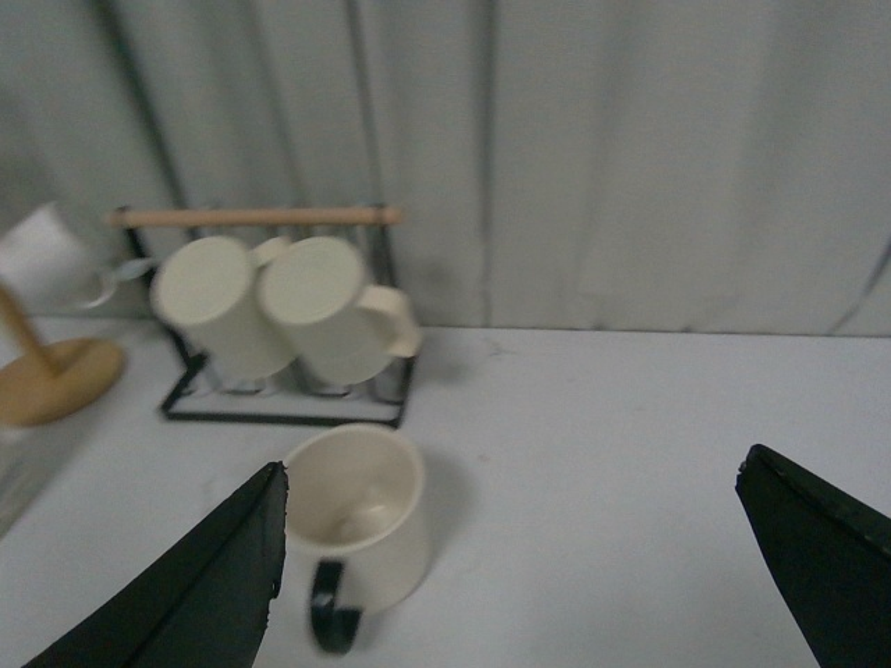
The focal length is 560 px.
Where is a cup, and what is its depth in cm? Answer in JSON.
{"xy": [354, 521], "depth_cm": 41.4}
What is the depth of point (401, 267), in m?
0.538
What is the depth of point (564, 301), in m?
0.546
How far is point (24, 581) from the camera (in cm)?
39.2
